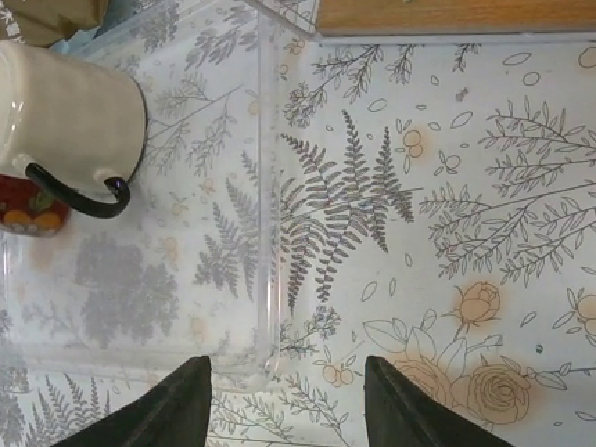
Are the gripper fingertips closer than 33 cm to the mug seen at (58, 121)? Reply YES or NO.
YES
